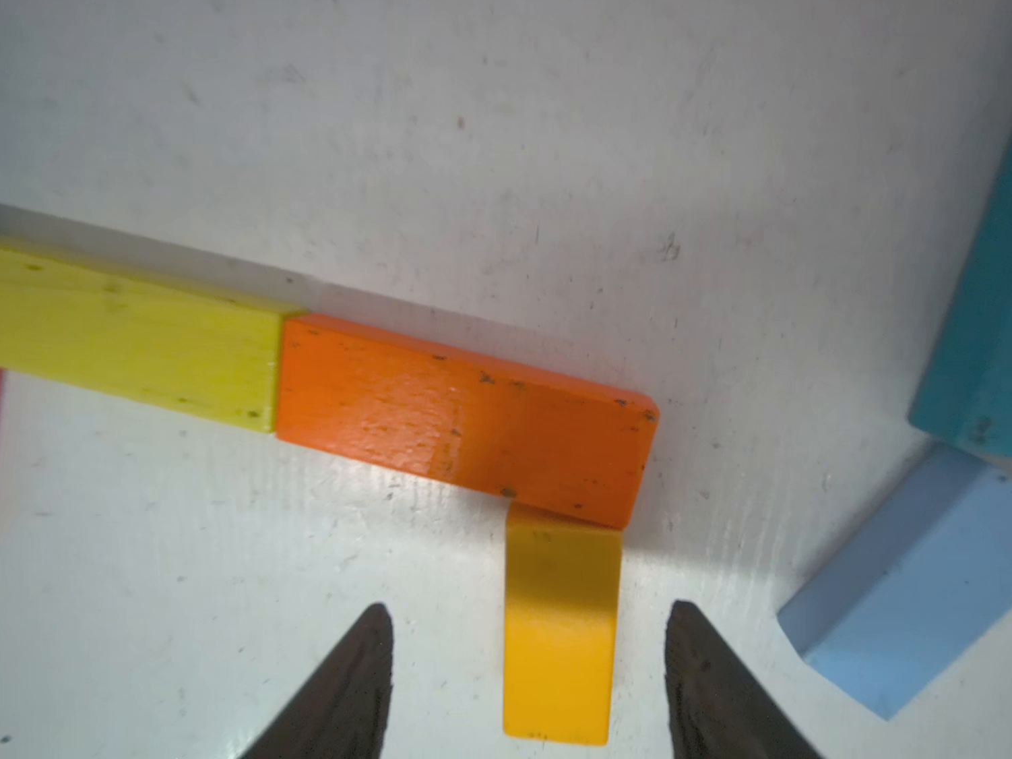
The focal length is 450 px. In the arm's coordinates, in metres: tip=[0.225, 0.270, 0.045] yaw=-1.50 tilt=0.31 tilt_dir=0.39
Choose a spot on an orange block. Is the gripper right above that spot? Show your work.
Orange block: at (461, 414)
Going straight down, the gripper lands at: (525, 585)
Offset right in the picture ≈ -0.015 m
Offset up in the picture ≈ 0.039 m
Picture right, in the arm's axes = (cos(yaw), sin(yaw)) = (cos(-1.50), sin(-1.50)) = (0.071, -0.997)
Picture up, in the arm's axes = (-sin(yaw), cos(yaw)) = (0.997, 0.071)
Move = offset right × picture right + offset up × picture up = -0.015 × (0.071, -0.997) + 0.039 × (0.997, 0.071) = (0.038, 0.018) m
New position = tip + move = (0.225, 0.270) + (0.038, 0.018) = (0.263, 0.288) m
Length of the move = √(0.038² + 0.018²) = 0.042 m
Lined up (within 0.02 m)? 0.042 ≥ 0.02, so no
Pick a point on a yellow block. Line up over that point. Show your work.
Yellow block: at (106, 320)
Going straight down, the gripper lands at: (525, 585)
Offset right in the picture ≈ -0.097 m
Offset up in the picture ≈ 0.058 m
Picture right, in the arm's axes = (cos(yaw), sin(yaw)) = (cos(-1.50), sin(-1.50)) = (0.071, -0.997)
Picture up, in the arm's axes = (-sin(yaw), cos(yaw)) = (0.997, 0.071)
Move = offset right × picture right + offset up × picture up = -0.097 × (0.071, -0.997) + 0.058 × (0.997, 0.071) = (0.051, 0.101) m
New position = tip + move = (0.225, 0.270) + (0.051, 0.101) = (0.276, 0.371) m
Length of the move = √(0.051² + 0.101²) = 0.113 m
Already lined up (within 0.02 m)? 0.113 ≥ 0.02, so no
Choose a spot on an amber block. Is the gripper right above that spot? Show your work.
Amber block: at (562, 623)
Going straight down, the gripper lands at: (525, 585)
Offset right in the picture ≈ 0.009 m
Offset up in the picture ≈ -0.009 m
Picture right, in the arm's axes = (cos(yaw), sin(yaw)) = (cos(-1.50), sin(-1.50)) = (0.071, -0.997)
Picture up, in the arm's axes = (-sin(yaw), cos(yaw)) = (0.997, 0.071)
Move = offset right × picture right + offset up × picture up = 0.009 × (0.071, -0.997) + (-0.009) × (0.997, 0.071) = (-0.008, -0.010) m
New position = tip + move = (0.225, 0.270) + (-0.008, -0.010) = (0.217, 0.260) m
Length of the move = √((-0.008)² + (-0.010)²) = 0.013 m
Lined up (within 0.02 m)? 0.013 < 0.02, so yes
